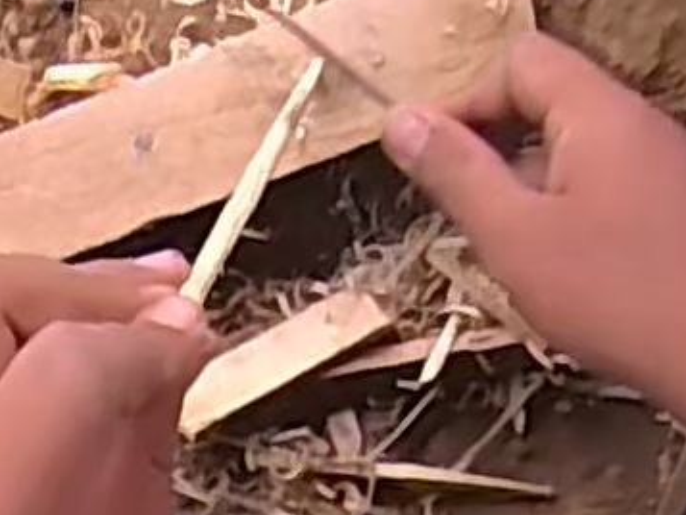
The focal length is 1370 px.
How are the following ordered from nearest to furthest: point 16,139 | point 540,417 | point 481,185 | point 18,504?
point 18,504 → point 481,185 → point 16,139 → point 540,417

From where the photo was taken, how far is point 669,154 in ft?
1.28

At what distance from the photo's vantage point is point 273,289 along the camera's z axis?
0.55 m

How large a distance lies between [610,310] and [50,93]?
0.860 ft

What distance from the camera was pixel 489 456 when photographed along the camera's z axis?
1.828ft

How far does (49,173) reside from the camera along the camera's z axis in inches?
19.83

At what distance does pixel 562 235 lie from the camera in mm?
382

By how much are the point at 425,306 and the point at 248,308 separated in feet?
0.23

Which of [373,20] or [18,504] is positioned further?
[373,20]

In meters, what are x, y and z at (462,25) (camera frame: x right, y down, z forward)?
(0.044, -0.087, 0.516)

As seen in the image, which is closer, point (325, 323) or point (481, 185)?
point (481, 185)

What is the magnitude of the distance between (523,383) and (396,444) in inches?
2.24

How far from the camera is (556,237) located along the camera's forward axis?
383mm

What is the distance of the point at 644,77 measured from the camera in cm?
55.6

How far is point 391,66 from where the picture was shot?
1.694 feet

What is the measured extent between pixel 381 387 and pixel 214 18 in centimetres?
16.0

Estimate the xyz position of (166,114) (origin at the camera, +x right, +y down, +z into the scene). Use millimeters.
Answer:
(-66, -53, 507)

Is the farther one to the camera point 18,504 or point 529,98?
point 529,98

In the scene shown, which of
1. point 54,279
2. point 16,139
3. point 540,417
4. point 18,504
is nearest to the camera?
point 18,504

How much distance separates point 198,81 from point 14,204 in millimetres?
83

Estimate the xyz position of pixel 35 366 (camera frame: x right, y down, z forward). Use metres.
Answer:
(-0.057, 0.020, 0.251)

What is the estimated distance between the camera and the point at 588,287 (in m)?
0.37

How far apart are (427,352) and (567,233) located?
0.522 ft
